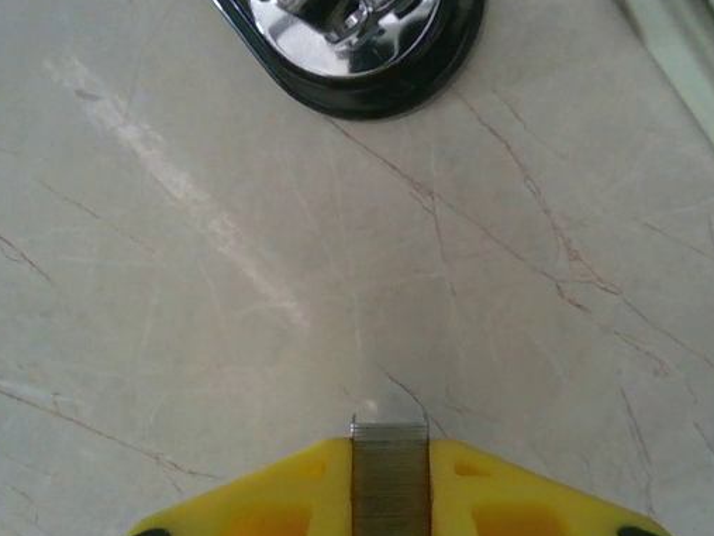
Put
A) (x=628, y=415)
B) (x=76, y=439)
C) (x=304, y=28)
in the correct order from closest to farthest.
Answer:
(x=304, y=28), (x=628, y=415), (x=76, y=439)

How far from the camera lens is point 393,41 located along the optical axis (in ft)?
0.257

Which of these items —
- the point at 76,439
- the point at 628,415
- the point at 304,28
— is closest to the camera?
the point at 304,28

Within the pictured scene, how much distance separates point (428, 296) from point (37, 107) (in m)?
0.077

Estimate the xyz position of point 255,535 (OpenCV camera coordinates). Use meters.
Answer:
(-0.013, 0.035, 0.073)

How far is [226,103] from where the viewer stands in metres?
0.094

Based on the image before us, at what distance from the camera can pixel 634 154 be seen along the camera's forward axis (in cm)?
8.7

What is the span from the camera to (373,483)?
0.284 ft

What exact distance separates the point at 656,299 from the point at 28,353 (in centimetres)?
12.3

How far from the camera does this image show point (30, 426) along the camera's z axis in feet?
0.403

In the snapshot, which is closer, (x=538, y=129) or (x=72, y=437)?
(x=538, y=129)

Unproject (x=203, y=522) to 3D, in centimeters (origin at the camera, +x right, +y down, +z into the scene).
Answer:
(-1.8, 3.0, 6.6)

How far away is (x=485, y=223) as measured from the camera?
9.4 centimetres

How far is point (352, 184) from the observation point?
95 mm

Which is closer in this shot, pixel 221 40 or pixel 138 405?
pixel 221 40

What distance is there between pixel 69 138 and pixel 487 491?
0.091 meters

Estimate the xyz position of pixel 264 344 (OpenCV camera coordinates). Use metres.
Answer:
(-0.018, 0.015, 0.108)

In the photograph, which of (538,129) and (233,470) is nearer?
(538,129)

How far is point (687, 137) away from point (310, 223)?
64mm

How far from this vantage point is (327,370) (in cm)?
10.7

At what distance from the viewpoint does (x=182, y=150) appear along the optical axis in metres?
0.098

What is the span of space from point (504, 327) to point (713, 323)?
0.036 m
